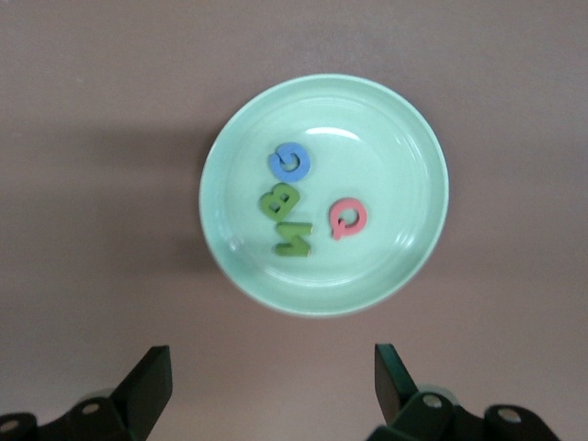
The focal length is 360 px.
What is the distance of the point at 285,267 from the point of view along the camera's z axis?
0.314 metres

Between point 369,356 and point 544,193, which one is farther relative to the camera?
point 369,356

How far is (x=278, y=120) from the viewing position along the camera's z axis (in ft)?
0.903

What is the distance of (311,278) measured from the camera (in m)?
0.318

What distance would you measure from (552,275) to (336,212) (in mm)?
223

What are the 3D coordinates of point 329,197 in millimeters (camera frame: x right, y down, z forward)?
(28, -20, 299)

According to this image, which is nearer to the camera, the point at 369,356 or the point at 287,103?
the point at 287,103

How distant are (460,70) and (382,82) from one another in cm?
6.1

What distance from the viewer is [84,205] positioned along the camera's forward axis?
29.3 cm

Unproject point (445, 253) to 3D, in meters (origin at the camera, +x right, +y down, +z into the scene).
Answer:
(0.136, 0.028, 0.324)

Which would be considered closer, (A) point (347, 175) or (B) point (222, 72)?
(B) point (222, 72)

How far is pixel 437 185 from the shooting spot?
28.4 cm

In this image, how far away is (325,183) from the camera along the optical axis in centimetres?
29.4

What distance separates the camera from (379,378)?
0.454ft

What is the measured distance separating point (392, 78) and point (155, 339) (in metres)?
0.312

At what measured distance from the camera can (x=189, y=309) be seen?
12.93 inches

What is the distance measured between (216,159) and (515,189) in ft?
0.838
